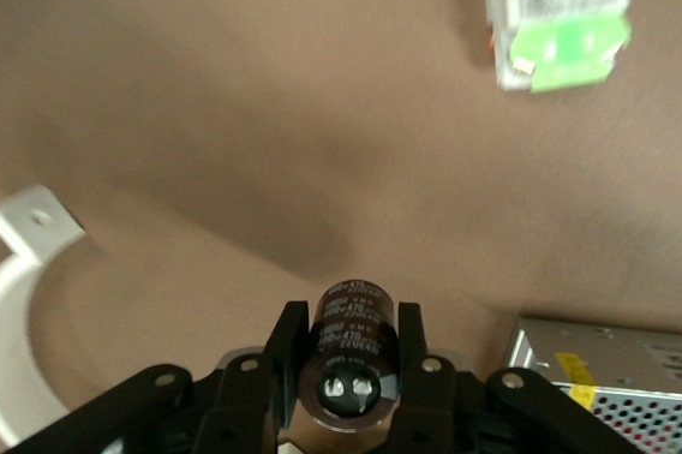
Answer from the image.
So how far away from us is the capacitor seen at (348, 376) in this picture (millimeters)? Approximately 125 mm.
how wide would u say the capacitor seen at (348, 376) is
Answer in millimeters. The capacitor seen at (348, 376): about 25 mm.
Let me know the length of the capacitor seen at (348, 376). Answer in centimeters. It comes to about 5 cm.
